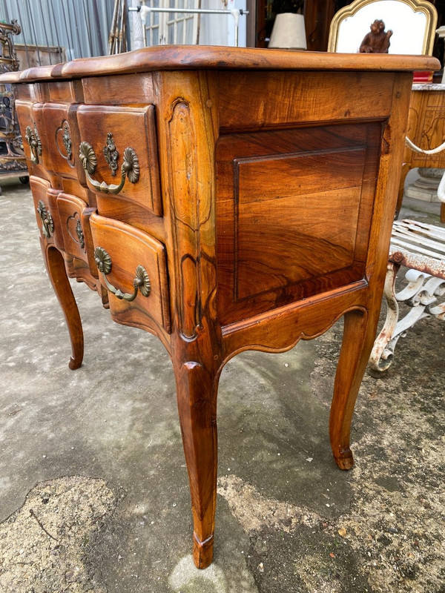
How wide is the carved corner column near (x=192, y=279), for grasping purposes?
71 mm
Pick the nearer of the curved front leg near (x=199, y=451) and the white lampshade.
The curved front leg
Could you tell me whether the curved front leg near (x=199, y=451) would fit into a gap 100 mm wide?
Yes
